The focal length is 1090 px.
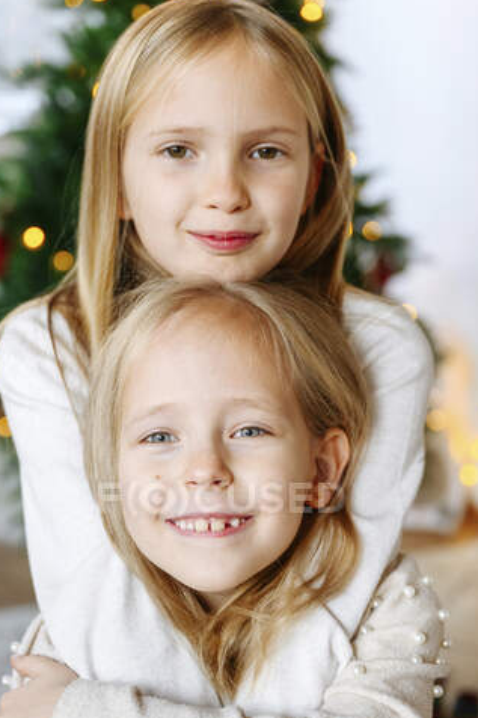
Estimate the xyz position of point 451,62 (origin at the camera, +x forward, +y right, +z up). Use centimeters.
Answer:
(342, 66, 92)

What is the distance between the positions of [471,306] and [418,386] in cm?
233

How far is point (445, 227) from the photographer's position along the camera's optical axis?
3546mm

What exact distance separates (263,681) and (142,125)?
555 millimetres

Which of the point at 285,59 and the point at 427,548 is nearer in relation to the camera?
the point at 285,59

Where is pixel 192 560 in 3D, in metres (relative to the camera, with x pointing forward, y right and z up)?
(0.99, -0.04, -0.19)

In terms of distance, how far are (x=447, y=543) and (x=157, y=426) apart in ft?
7.61

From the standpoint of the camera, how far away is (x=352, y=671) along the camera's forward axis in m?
1.02

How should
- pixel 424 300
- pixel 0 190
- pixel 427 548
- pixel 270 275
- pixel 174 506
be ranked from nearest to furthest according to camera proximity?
1. pixel 174 506
2. pixel 270 275
3. pixel 0 190
4. pixel 427 548
5. pixel 424 300

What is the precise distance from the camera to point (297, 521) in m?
1.03

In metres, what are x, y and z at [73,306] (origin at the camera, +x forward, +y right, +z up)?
(1.20, -0.18, 0.06)

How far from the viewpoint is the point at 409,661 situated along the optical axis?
3.38 ft

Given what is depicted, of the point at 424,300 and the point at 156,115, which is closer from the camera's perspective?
the point at 156,115

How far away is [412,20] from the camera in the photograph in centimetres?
369

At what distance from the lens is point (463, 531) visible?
3271mm

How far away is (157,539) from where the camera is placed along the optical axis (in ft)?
3.29

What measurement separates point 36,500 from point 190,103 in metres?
0.42

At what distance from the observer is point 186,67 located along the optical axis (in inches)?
41.6

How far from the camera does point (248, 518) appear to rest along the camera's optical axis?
993 millimetres

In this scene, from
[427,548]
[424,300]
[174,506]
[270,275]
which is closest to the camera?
[174,506]

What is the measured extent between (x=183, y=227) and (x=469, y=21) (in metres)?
2.48

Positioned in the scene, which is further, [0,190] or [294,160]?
[0,190]

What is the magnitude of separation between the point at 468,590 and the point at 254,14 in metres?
2.08
